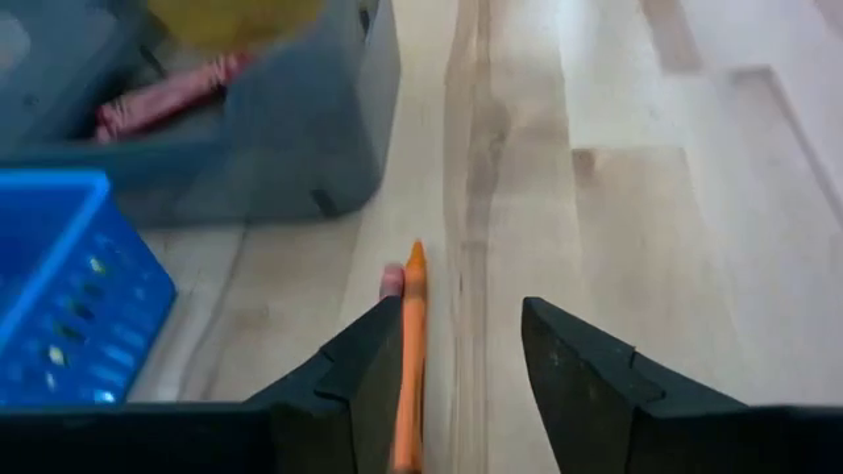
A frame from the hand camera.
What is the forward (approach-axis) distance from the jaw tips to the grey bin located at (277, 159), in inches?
2.2 in.
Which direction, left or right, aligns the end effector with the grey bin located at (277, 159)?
Left.
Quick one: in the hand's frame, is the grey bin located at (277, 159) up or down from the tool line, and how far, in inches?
Up 1.2 in.
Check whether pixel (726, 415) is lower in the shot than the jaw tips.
Yes.
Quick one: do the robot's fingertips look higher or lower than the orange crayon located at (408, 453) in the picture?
Higher.
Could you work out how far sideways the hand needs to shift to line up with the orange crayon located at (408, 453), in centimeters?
Left 1.5 cm.
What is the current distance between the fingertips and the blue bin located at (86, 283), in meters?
0.119 m.
